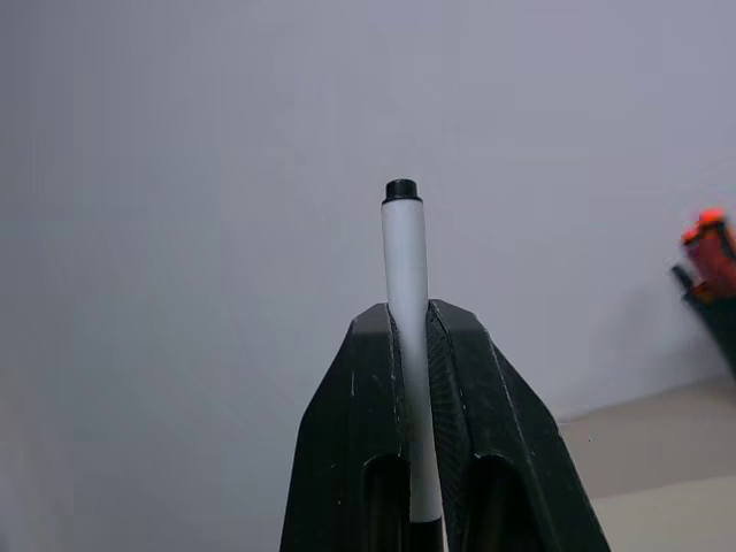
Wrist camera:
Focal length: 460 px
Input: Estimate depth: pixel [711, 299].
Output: 39.6 cm
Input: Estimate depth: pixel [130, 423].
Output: 84.4 cm
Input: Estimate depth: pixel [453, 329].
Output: 7.7 cm
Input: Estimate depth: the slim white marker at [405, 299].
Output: 9.6 cm
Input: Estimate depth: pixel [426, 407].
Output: 9.1 cm
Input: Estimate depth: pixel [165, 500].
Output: 85.4 cm
